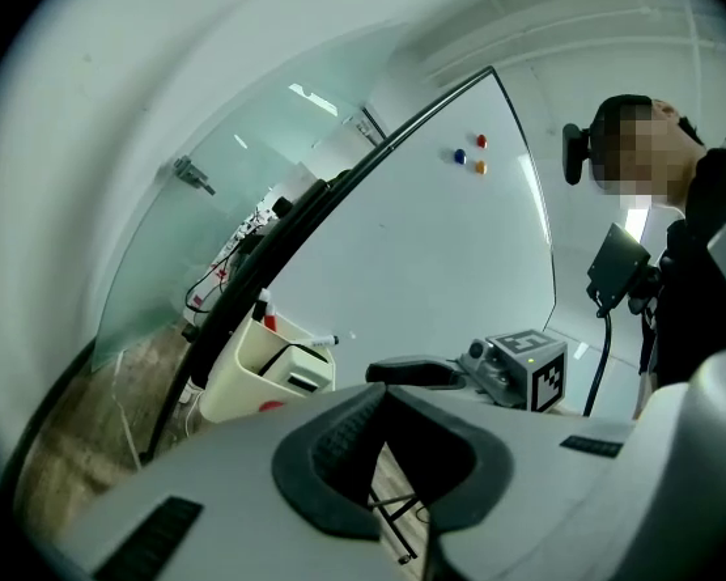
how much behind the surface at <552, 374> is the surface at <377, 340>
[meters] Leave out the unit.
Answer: 0.21
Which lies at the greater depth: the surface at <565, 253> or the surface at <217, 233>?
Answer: surface at <565, 253>
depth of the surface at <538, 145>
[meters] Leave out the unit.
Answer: 1.44
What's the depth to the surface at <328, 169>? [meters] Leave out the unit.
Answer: 2.91
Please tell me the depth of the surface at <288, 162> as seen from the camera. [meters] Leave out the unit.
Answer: 1.27
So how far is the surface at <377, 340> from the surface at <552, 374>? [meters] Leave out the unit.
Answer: 0.25
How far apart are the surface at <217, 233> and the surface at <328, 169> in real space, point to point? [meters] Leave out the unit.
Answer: 2.35
